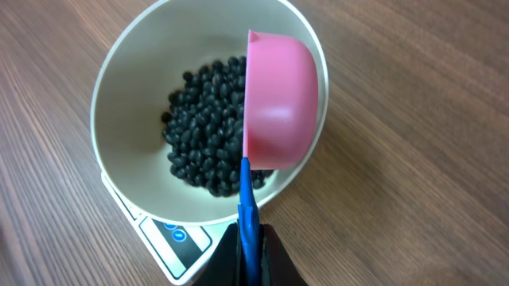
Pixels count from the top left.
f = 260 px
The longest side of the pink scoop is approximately 70 millimetres.
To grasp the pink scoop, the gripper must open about 36 millimetres.
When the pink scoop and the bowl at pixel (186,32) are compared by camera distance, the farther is the bowl.
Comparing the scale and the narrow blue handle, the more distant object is the scale.
